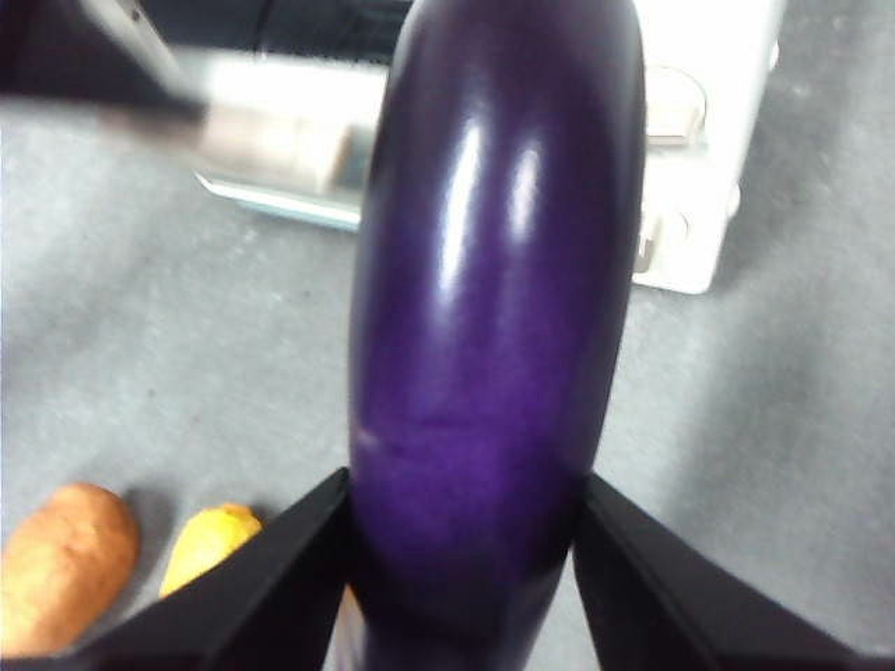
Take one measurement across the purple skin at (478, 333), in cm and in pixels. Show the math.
Actual span ~ 3.9 cm
Opposite edges: (352, 319), (618, 349)
Span in the image = sqrt((618 - 352)**2 + (349 - 319)**2) = 268 px
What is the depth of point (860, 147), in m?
0.410
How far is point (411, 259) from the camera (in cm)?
8.2
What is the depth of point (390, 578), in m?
0.096
